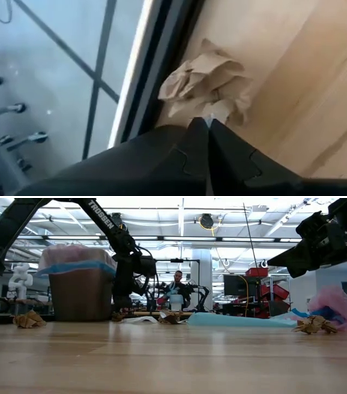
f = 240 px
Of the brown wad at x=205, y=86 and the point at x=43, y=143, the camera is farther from the point at x=43, y=143.
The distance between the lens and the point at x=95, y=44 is 5 feet.
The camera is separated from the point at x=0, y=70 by 10 feet.
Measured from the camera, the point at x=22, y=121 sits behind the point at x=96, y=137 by 3 feet.
